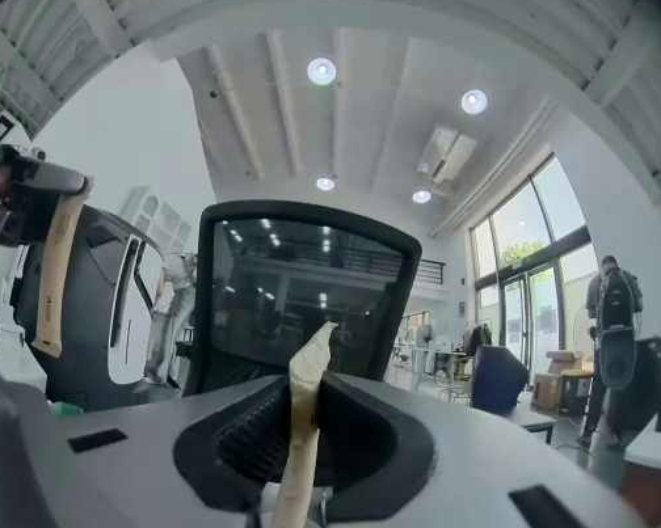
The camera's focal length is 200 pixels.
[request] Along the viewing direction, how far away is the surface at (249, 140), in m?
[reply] 4.90m
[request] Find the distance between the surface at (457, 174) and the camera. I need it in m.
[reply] 4.40m
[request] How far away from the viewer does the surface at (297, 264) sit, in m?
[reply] 0.37m
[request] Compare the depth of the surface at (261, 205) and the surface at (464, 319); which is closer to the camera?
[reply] the surface at (261, 205)
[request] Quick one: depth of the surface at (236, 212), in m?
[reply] 0.36m
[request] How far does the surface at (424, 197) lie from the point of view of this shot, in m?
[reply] 4.96m
